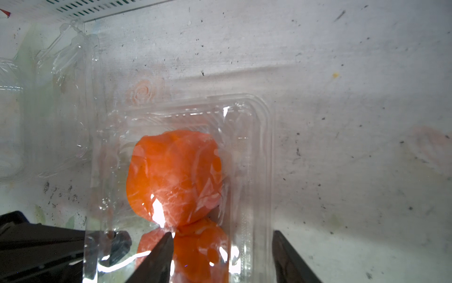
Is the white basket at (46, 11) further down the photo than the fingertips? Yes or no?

No

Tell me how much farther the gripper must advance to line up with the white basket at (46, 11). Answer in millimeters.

224 mm

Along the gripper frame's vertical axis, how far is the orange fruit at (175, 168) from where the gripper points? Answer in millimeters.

24 mm up

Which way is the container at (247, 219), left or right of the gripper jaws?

Right

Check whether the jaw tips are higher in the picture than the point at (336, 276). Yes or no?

Yes

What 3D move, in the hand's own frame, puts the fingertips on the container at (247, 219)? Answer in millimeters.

23 mm to the right; 37 mm down; 44 mm forward

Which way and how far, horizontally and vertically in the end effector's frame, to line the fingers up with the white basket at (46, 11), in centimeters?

26 cm to the left; 15 cm up

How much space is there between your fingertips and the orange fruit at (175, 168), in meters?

0.05 m

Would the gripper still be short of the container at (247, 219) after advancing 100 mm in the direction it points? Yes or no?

No

